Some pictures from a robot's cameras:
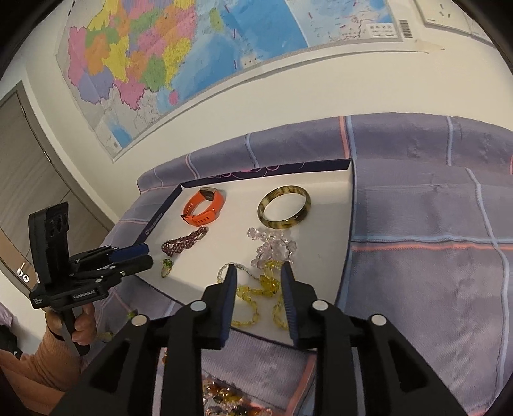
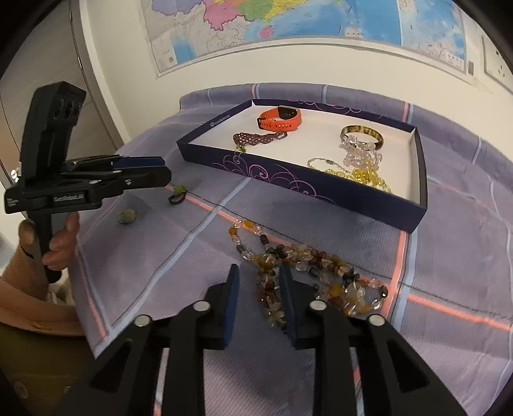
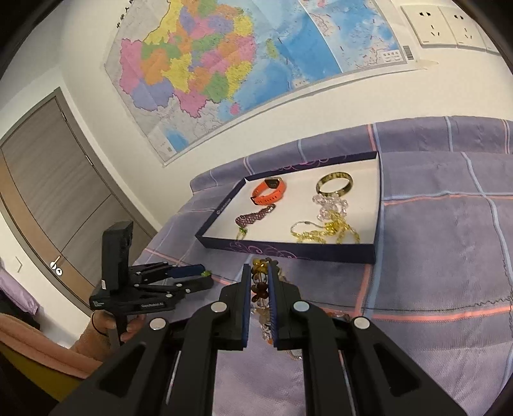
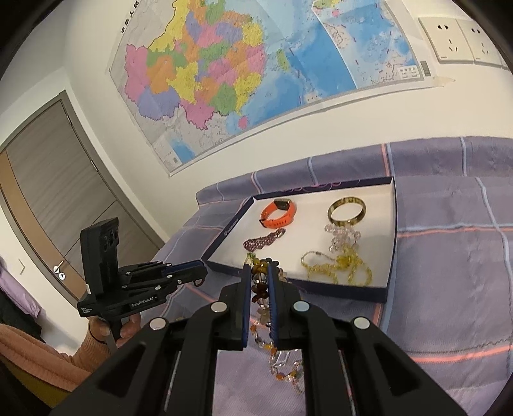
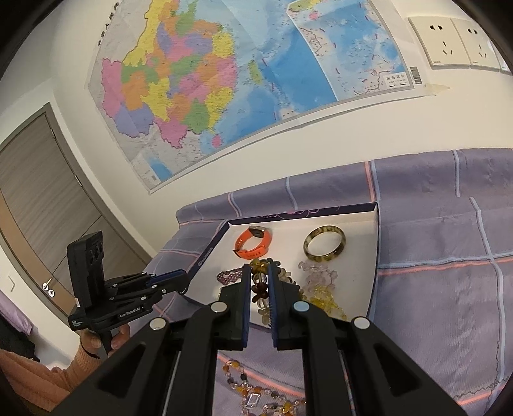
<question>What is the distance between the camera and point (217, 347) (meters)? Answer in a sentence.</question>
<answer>In camera coordinates, point (217, 347) has a depth of 0.063m.</answer>
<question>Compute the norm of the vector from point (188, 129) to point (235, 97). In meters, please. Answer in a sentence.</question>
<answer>The segment joining point (188, 129) and point (235, 97) has a length of 0.167m.</answer>
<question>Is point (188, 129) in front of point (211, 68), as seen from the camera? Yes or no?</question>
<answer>No</answer>
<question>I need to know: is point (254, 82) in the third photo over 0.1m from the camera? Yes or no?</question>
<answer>Yes</answer>
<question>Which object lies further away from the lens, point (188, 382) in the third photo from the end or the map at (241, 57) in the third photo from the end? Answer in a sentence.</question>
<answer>Between point (188, 382) in the third photo from the end and the map at (241, 57) in the third photo from the end, the object deeper in the scene is the map at (241, 57) in the third photo from the end.</answer>
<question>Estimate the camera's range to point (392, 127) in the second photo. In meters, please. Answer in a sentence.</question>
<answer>Point (392, 127) in the second photo is at a depth of 0.213m.</answer>
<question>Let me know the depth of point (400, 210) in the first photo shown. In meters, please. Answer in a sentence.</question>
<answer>Point (400, 210) in the first photo shown is at a depth of 0.152m.</answer>
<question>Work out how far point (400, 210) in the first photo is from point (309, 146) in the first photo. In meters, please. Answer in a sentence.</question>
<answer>A straight line from point (400, 210) in the first photo to point (309, 146) in the first photo would be 0.175m long.</answer>
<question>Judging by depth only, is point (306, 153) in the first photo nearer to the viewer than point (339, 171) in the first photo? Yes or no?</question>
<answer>No</answer>
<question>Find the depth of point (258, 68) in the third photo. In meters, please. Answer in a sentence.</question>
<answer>The camera is separated from point (258, 68) in the third photo by 0.326m.</answer>
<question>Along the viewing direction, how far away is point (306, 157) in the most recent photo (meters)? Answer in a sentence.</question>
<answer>Point (306, 157) in the most recent photo lies at roughly 0.350m from the camera.</answer>
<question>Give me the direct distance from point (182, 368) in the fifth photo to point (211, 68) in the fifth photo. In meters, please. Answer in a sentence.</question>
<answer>The 3D distance between point (182, 368) in the fifth photo and point (211, 68) in the fifth photo comes to 0.423m.</answer>
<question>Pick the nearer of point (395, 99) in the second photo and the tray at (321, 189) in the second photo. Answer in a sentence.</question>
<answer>In the comparison between point (395, 99) in the second photo and the tray at (321, 189) in the second photo, the closer to the camera is the tray at (321, 189) in the second photo.</answer>
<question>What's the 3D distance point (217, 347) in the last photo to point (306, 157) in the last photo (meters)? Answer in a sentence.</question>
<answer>The estimated distance from point (306, 157) in the last photo to point (217, 347) in the last photo is 0.350m.</answer>
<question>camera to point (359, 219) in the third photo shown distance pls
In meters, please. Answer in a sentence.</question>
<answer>Point (359, 219) in the third photo shown lies at roughly 0.221m from the camera.</answer>
